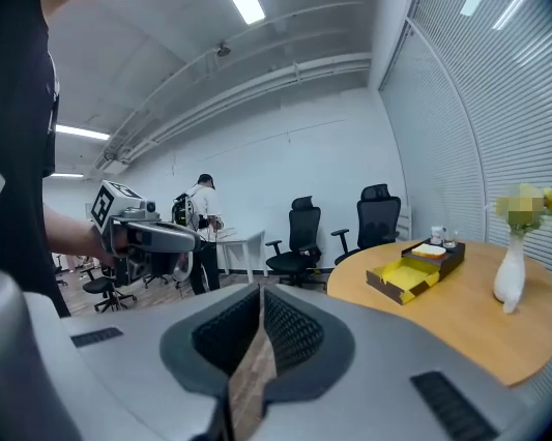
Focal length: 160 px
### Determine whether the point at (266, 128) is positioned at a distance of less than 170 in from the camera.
yes

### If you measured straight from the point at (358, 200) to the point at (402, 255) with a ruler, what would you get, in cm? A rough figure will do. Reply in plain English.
Between the point at (358, 200) and the point at (402, 255), the distance is 153 cm.

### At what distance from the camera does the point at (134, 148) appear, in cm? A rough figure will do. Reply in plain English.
The point at (134, 148) appears at a camera distance of 252 cm.

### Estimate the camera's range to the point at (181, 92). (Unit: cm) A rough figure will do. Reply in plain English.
Looking through the camera, the point at (181, 92) is about 200 cm away.

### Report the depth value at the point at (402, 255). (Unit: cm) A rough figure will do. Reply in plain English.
From the viewpoint of this photo, the point at (402, 255) is 61 cm away.

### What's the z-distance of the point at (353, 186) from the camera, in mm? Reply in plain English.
From where the picture was taken, the point at (353, 186) is about 1974 mm away.

